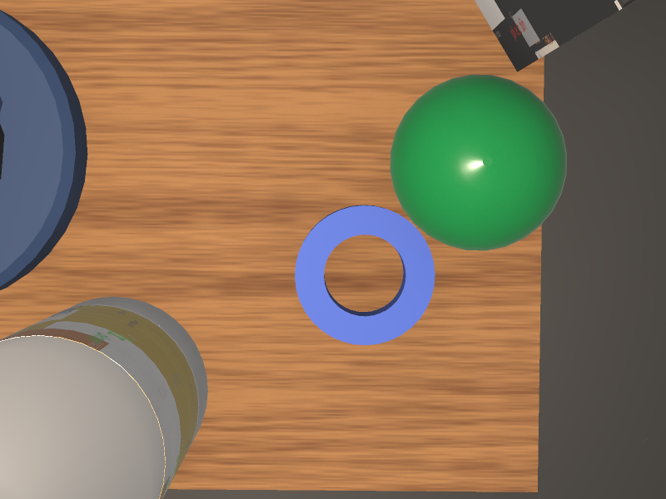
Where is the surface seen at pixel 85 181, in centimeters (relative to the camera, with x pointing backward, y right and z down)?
(-57.6, -10.0, -2.7)

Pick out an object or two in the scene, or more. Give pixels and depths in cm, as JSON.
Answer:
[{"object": "ball", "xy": [478, 162], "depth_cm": 50.9}]

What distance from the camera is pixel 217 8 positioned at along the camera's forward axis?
1.879 feet

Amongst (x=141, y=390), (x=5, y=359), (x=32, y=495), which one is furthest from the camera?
(x=141, y=390)

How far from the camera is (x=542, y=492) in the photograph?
1.910 ft

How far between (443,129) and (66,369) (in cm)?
18.5

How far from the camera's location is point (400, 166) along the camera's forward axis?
0.528 meters

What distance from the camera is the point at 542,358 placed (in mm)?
580

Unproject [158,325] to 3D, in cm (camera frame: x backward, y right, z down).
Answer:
(-53.8, -6.6, 2.9)

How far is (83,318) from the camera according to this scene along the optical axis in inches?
19.15

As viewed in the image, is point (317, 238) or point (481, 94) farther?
point (317, 238)

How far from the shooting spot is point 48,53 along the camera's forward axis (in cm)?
55.5

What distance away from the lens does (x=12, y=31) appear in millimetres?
539

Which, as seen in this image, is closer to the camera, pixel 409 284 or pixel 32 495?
pixel 32 495

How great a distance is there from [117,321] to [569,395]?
0.193 metres

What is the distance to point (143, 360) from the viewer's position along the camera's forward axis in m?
0.462

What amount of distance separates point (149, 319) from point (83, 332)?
0.282ft

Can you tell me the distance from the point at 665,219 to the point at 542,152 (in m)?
0.088
